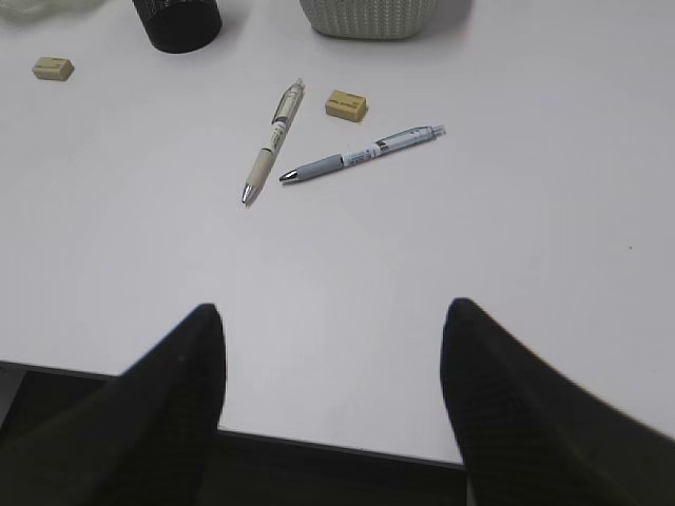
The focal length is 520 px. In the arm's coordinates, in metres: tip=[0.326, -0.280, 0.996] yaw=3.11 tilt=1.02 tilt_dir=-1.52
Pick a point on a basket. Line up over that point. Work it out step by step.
Basket: pixel (385, 20)
Where the gripper would land: (377, 480)
Offset right in the image ≈ 0.032 m
Offset up in the image ≈ 0.382 m
Image right, in the arm's axes = (cos(yaw), sin(yaw)) = (cos(3.11), sin(3.11)) = (-1.000, 0.032)
Image up, in the arm's axes = (-sin(yaw), cos(yaw)) = (-0.032, -1.000)
Move = offset right × image right + offset up × image up = 0.032 × (-1.000, 0.032) + 0.382 × (-0.032, -1.000) = (-0.044, -0.381) m
New position = tip + move = (0.326, -0.280) + (-0.044, -0.381) = (0.282, -0.661) m
Distance to move = √((-0.044)² + (-0.381)²) = 0.384 m
Lined up before moving (within 0.02 m)? 0.384 ≥ 0.02, so no
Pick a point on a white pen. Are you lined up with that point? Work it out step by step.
White pen: pixel (291, 99)
Where the gripper would land: (377, 480)
Offset right in the image ≈ -0.058 m
Offset up in the image ≈ 0.312 m
Image right, in the arm's axes = (cos(yaw), sin(yaw)) = (cos(3.11), sin(3.11)) = (-1.000, 0.032)
Image up, in the arm's axes = (-sin(yaw), cos(yaw)) = (-0.032, -1.000)
Move = offset right × image right + offset up × image up = -0.058 × (-1.000, 0.032) + 0.312 × (-0.032, -1.000) = (0.048, -0.314) m
New position = tip + move = (0.326, -0.280) + (0.048, -0.314) = (0.374, -0.594) m
Distance to move = √(0.048² + (-0.314)²) = 0.318 m
Lined up (within 0.02 m)? 0.318 ≥ 0.02, so no
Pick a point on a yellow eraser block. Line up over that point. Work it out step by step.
Yellow eraser block: pixel (348, 105)
Where the gripper would land: (377, 480)
Offset right in the image ≈ -0.006 m
Offset up in the image ≈ 0.293 m
Image right, in the arm's axes = (cos(yaw), sin(yaw)) = (cos(3.11), sin(3.11)) = (-1.000, 0.032)
Image up, in the arm's axes = (-sin(yaw), cos(yaw)) = (-0.032, -1.000)
Move = offset right × image right + offset up × image up = -0.006 × (-1.000, 0.032) + 0.293 × (-0.032, -1.000) = (-0.003, -0.293) m
New position = tip + move = (0.326, -0.280) + (-0.003, -0.293) = (0.323, -0.573) m
Distance to move = √((-0.003)² + (-0.293)²) = 0.293 m
Lined up before moving (within 0.02 m)? 0.293 ≥ 0.02, so no
